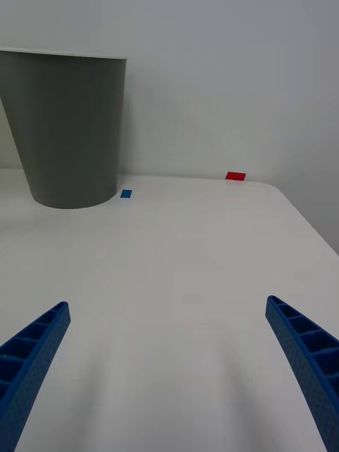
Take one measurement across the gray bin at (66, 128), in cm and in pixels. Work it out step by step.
Real size ~ 23.0 cm
Edges: (52, 206), (63, 55)
Size in pixels = sqrt((63 - 52)**2 + (206 - 55)**2) = 151 px
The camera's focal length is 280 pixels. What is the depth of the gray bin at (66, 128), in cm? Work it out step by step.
Distance = focal length * real size / size in pixels = 280 * 23.0 / 151 = 42.6 cm
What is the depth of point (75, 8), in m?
0.47
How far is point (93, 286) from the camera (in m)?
0.32
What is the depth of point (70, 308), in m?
0.29
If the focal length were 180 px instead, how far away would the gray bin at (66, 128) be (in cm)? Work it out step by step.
Distance = focal length * real size / size in pixels = 180 * 23.0 / 151 = 27.4 cm
